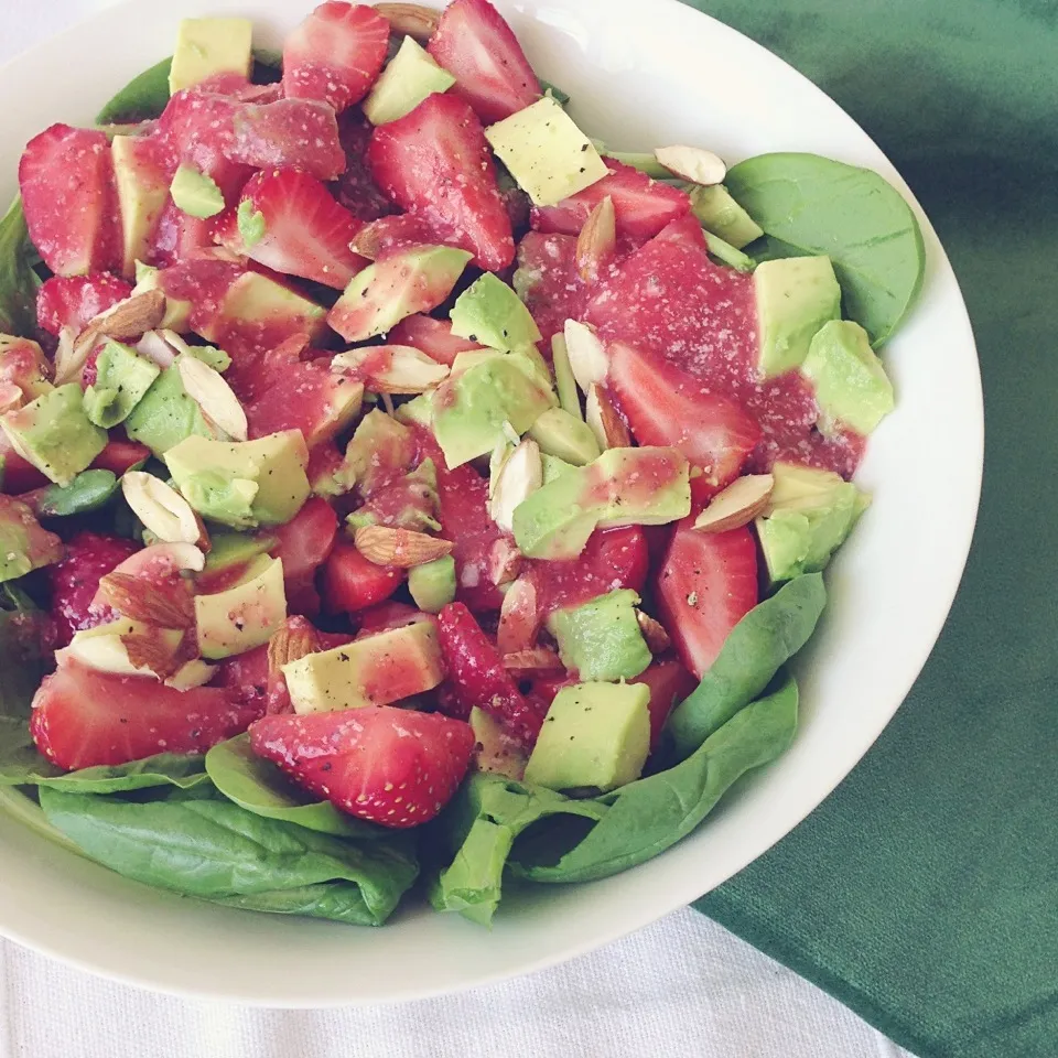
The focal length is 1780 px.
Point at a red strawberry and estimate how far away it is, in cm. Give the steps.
Position in the image: (127, 718)
Edge pixels: (32, 715), (255, 718)
Size in pixels = sqrt((255 - 32)^2 + (718 - 715)^2) = 223 px
Physical size ≈ 4.0 cm
Depth = focal length * physical size / size in pixels = 1780 * 4.0 / 223 = 31.9 cm
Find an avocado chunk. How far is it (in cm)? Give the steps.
Position in the image: (604, 500)
Edge pixels: (516, 533), (688, 467)
Size in pixels = sqrt((688 - 516)^2 + (533 - 467)^2) = 184 px
Physical size ≈ 3.4 cm
Depth = focal length * physical size / size in pixels = 1780 * 3.4 / 184 = 32.9 cm
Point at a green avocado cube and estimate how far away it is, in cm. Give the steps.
Position in the image: (593, 737)
Edge pixels: (529, 783), (649, 697)
Size in pixels = sqrt((649 - 529)^2 + (783 - 697)^2) = 148 px
Physical size ≈ 2.6 cm
Depth = focal length * physical size / size in pixels = 1780 * 2.6 / 148 = 31.3 cm
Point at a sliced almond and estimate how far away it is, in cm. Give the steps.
Position in the image: (399, 546)
Edge pixels: (354, 541), (450, 551)
Size in pixels = sqrt((450 - 354)^2 + (551 - 541)^2) = 97 px
Physical size ≈ 1.8 cm
Depth = focal length * physical size / size in pixels = 1780 * 1.8 / 97 = 33.0 cm
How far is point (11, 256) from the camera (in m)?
0.371
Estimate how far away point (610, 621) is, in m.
0.321
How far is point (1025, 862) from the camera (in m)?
0.357
